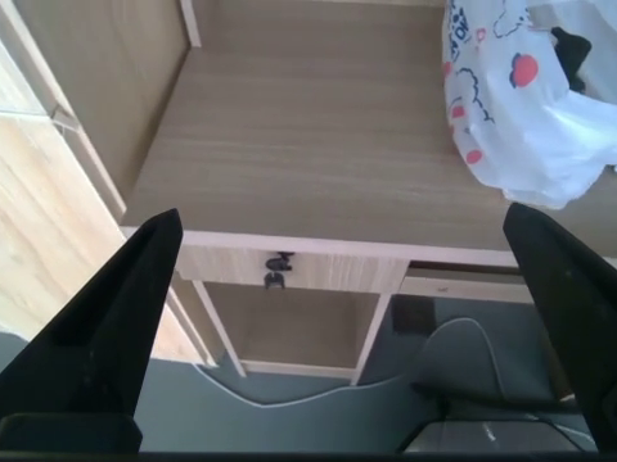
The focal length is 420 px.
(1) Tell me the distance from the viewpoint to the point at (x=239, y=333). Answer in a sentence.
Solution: The photo places the point at (x=239, y=333) at a depth of 91.2 cm.
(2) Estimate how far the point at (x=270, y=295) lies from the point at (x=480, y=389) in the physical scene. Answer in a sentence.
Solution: In the real scene, the point at (x=480, y=389) and the point at (x=270, y=295) are separated by 55.0 cm, point to point.
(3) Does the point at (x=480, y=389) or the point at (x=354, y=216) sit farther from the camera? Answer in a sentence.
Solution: Comparing how far the point at (x=480, y=389) and the point at (x=354, y=216) are from the camera, the farther is the point at (x=480, y=389).
